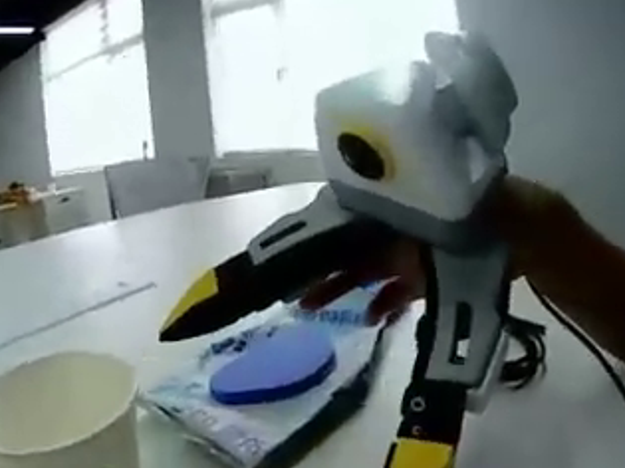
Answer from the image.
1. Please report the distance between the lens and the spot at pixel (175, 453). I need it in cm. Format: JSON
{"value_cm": 21.1}
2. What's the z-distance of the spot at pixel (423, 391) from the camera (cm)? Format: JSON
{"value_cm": 14.7}
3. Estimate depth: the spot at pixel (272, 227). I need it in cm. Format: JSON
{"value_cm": 25.3}
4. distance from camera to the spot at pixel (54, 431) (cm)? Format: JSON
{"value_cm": 14.7}
